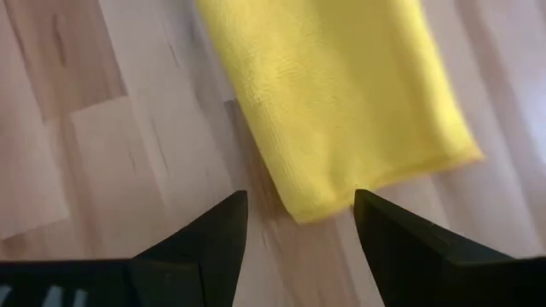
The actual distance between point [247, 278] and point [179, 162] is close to 7 cm.
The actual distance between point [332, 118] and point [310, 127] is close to 1 cm.
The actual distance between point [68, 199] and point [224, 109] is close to 9 cm.
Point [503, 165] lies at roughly 15 cm from the camera.
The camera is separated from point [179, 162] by 14 cm.
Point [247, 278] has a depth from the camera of 14 cm.
